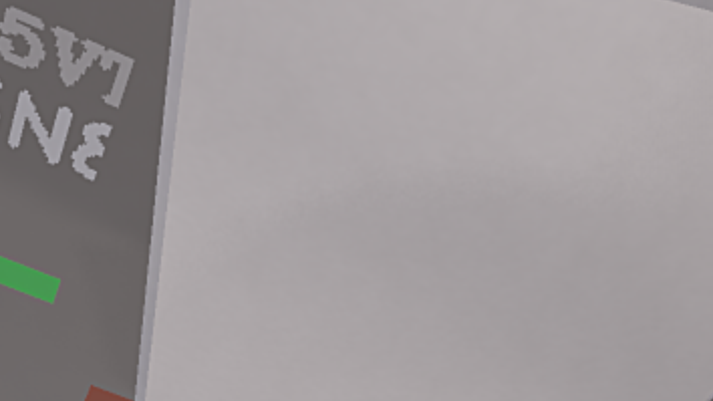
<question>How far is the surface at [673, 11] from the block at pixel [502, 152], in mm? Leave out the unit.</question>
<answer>12</answer>
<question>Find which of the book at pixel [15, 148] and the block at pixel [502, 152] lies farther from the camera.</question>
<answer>book</answer>
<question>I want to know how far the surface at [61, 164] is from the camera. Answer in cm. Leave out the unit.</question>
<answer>8.7</answer>
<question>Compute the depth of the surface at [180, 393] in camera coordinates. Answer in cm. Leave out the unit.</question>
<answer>7.0</answer>
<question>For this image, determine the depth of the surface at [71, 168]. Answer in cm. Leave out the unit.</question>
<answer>8.8</answer>
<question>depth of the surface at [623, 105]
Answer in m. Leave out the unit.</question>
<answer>0.048</answer>
